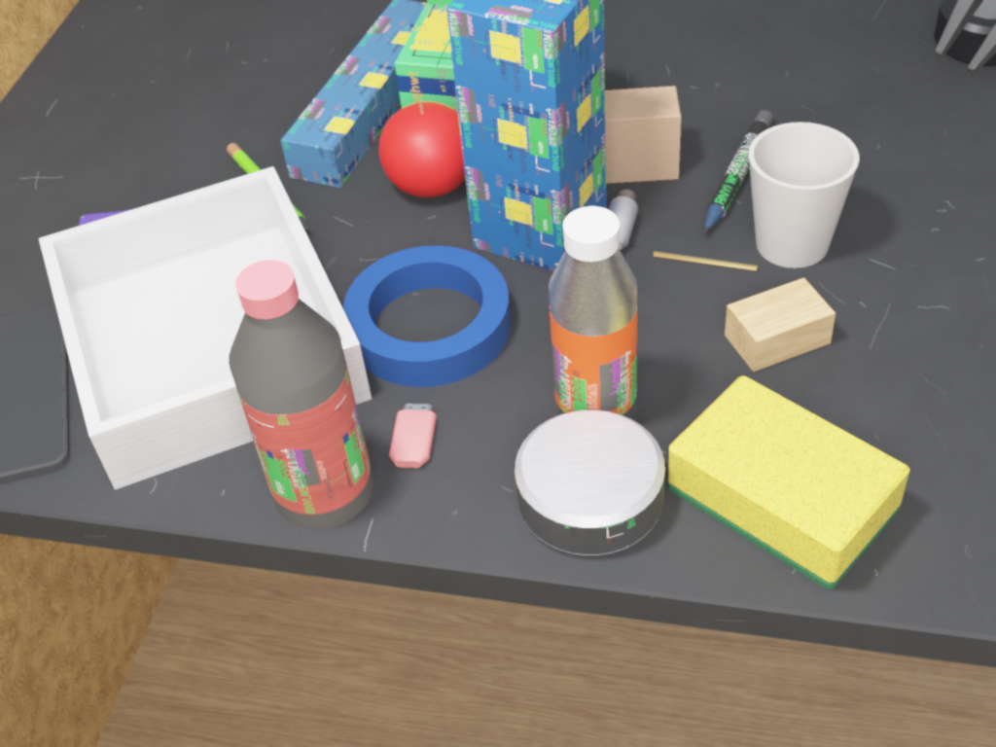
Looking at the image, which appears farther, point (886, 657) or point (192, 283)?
point (886, 657)

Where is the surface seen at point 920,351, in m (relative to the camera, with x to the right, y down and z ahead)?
(0.268, -0.014, 0.807)

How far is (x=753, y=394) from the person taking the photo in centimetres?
74.1

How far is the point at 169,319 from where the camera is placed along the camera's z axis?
0.873 meters

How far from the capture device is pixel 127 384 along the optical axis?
0.834 m

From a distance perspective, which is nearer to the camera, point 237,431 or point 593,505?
point 593,505

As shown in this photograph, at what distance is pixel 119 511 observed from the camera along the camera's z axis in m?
0.767

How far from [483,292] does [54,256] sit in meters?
0.290

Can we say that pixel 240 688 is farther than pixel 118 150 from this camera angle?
Yes

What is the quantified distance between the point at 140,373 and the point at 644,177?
0.386 meters

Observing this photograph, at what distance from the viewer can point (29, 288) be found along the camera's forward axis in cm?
91.1

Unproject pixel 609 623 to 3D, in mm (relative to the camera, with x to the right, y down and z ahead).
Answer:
(138, 310, 1574)

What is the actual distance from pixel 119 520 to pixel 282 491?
0.111m

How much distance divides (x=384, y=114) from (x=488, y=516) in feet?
1.306

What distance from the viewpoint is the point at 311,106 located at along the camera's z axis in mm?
975

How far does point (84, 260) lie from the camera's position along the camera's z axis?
88.4 cm

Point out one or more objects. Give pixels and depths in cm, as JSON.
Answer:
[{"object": "sponge", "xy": [787, 480], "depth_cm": 69.7}]

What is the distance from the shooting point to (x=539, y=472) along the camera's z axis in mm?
719
